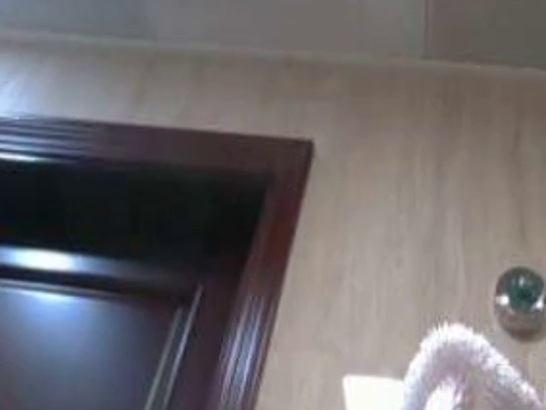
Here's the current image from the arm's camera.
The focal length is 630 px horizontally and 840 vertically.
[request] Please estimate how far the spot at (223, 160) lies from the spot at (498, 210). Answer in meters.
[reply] Around 0.530 m, point to point.
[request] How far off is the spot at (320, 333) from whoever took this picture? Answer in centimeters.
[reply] 101.6 cm.
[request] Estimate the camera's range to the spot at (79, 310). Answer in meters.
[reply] Its depth is about 1.277 m.
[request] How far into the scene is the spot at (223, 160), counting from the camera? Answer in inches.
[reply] About 49.4 in from the camera.
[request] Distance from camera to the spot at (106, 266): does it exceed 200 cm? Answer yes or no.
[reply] no
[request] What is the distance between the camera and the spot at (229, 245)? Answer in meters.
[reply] I'd estimate 1.281 m.
